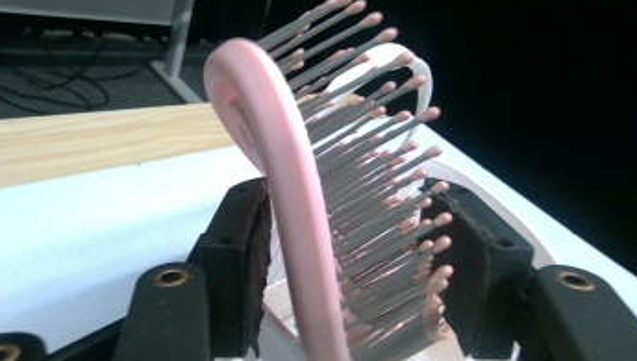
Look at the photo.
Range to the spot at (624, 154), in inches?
42.1

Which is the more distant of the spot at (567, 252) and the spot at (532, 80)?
spot at (532, 80)

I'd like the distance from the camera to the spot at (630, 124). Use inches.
41.3

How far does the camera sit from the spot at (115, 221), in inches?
9.4

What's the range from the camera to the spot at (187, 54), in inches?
81.0

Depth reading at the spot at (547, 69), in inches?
44.9

